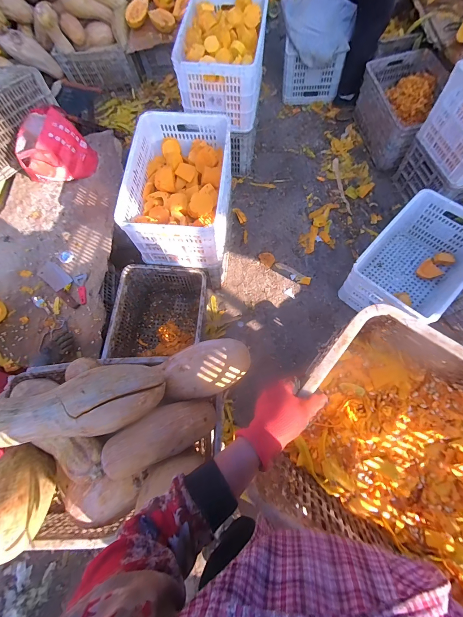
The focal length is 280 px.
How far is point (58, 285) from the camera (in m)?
1.148
